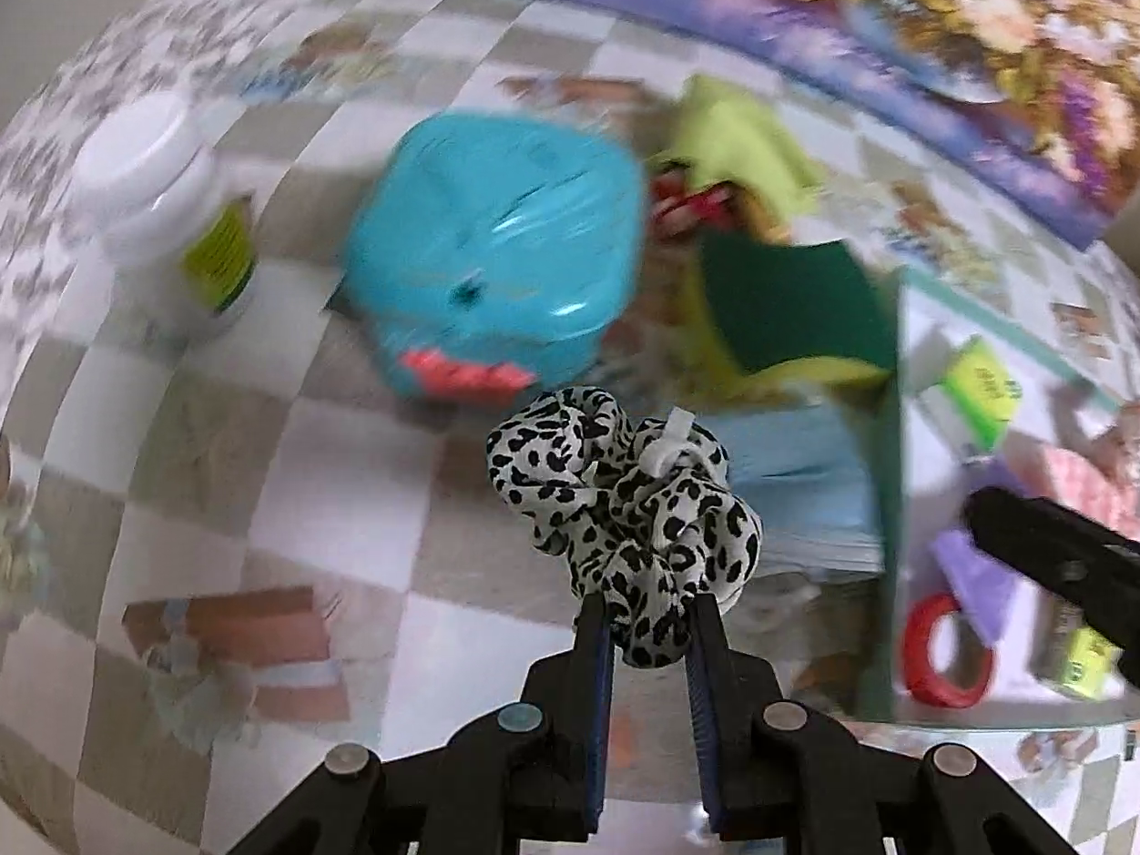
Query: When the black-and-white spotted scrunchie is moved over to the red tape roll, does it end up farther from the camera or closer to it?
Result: Farther
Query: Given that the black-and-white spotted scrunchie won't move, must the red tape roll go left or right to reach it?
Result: Left
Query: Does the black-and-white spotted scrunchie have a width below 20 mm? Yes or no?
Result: No
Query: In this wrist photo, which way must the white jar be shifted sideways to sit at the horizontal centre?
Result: Right
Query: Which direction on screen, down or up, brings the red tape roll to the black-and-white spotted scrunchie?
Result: Up
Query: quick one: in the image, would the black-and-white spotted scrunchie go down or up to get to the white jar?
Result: Up
